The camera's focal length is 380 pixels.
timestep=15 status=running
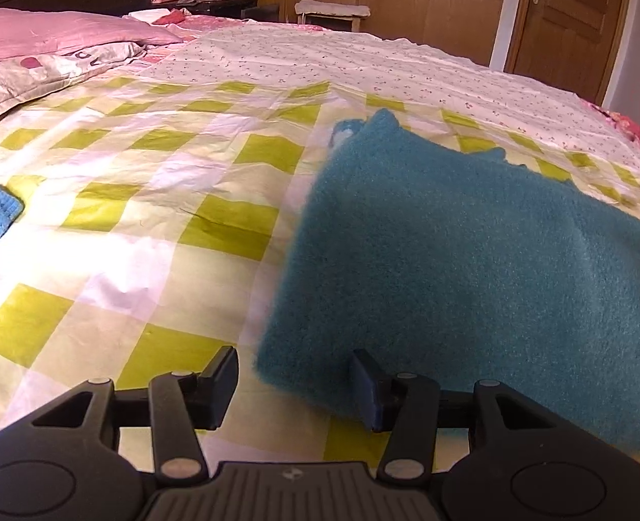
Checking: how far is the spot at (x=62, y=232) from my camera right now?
roughly 9 inches

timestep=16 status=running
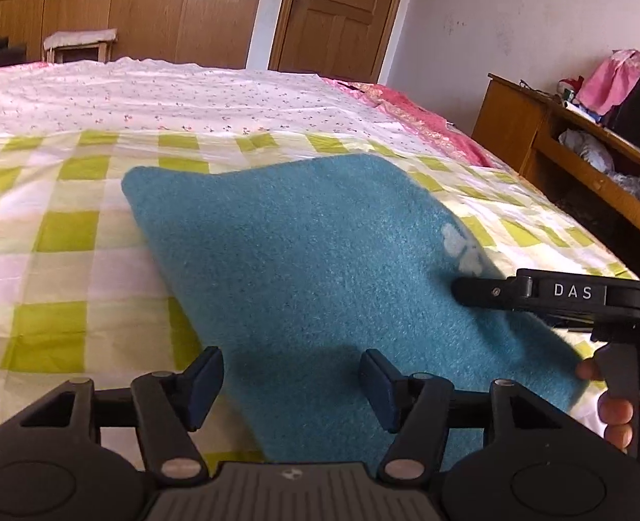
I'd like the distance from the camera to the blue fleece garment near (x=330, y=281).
roughly 8 inches

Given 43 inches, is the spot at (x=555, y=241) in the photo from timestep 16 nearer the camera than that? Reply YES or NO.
YES

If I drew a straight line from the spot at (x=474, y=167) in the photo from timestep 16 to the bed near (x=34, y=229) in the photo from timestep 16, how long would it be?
roughly 31 inches

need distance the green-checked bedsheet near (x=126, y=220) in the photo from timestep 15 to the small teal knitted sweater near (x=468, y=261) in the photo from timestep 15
roughly 9 inches

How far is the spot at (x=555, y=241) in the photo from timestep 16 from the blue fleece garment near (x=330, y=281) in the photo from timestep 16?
roughly 20 inches

